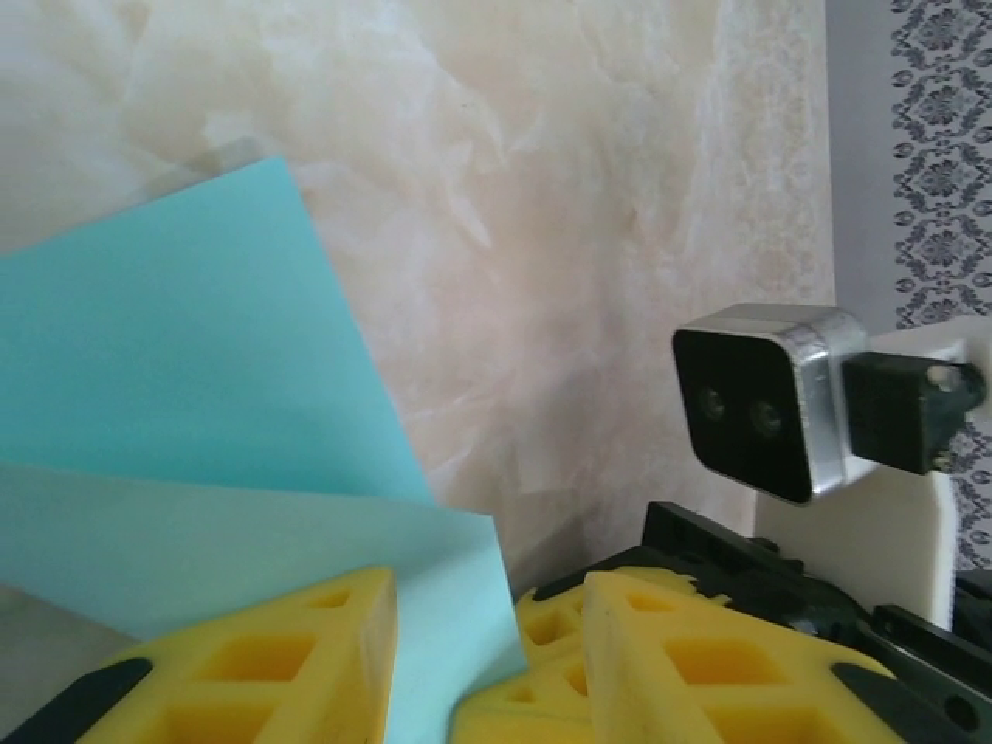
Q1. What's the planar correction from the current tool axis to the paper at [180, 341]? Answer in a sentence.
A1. The move is 4.5 cm left and 3.8 cm up.

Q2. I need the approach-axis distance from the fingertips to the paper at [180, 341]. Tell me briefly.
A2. The paper at [180, 341]: 1.2 cm.

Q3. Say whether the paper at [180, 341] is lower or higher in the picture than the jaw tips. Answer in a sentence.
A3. The paper at [180, 341] is higher in the picture.

